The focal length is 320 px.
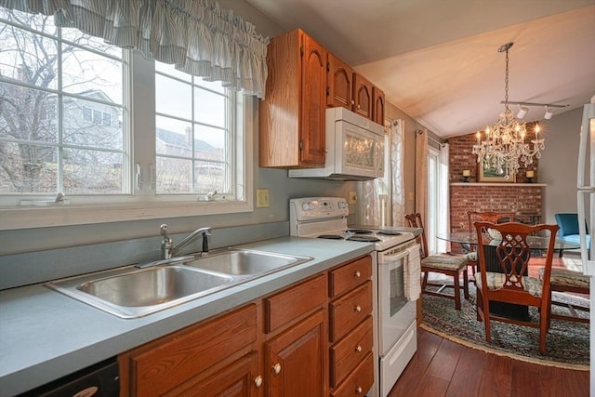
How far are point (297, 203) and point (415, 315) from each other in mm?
1235

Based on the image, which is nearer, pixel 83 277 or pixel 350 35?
pixel 83 277

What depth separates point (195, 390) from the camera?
0.82 m

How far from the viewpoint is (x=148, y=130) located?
1426 mm

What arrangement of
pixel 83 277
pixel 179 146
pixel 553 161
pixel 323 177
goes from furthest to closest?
pixel 553 161
pixel 323 177
pixel 179 146
pixel 83 277

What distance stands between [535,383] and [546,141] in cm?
626

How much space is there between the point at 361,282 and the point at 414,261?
64 centimetres

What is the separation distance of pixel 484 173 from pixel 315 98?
599 centimetres

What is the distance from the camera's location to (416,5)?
1853mm

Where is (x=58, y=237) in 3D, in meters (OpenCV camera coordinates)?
(-0.83, 0.13, 1.10)

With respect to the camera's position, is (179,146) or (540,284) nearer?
(179,146)

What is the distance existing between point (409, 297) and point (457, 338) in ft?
2.87

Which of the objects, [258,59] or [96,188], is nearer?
[96,188]

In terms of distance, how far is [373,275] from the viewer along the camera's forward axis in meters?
1.83

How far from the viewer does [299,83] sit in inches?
71.2

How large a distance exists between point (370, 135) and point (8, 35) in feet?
6.47

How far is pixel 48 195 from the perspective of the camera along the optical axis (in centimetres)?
113

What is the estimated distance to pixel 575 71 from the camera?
422 centimetres

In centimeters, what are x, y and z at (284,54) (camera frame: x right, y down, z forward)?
(-7, -83, 184)

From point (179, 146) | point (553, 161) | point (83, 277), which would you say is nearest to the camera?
point (83, 277)

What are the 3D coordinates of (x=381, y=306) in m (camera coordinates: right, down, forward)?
(0.49, 0.63, 1.85)

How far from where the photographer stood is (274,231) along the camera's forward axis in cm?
202

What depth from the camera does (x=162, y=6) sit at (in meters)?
1.31
